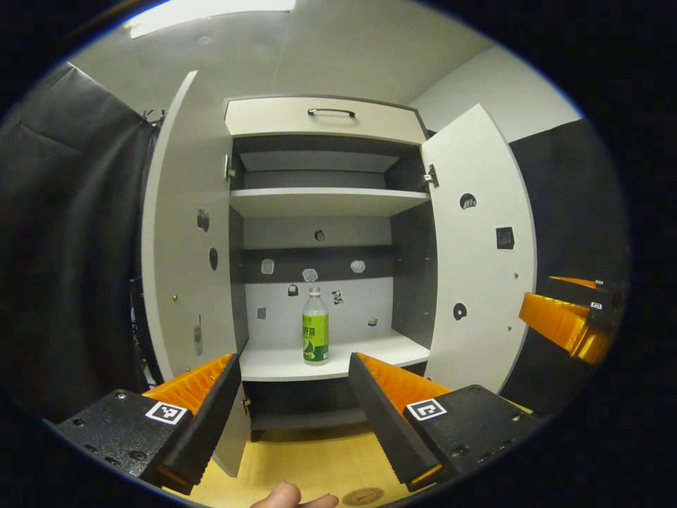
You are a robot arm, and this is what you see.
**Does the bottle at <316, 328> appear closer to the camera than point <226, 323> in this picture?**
No.

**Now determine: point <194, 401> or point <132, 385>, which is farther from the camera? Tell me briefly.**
point <132, 385>

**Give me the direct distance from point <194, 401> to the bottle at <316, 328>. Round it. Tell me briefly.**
roughly 0.41 m

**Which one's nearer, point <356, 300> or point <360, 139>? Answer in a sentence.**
The closer one is point <360, 139>.

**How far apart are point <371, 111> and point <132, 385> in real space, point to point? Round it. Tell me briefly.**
1.26 m or so.

